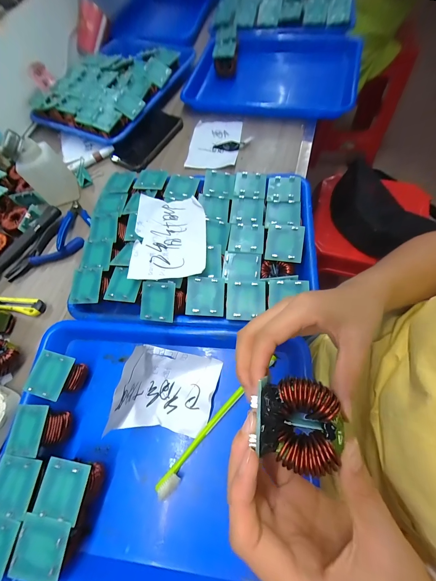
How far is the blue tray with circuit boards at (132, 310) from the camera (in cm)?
33.8
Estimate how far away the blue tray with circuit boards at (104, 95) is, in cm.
54.0
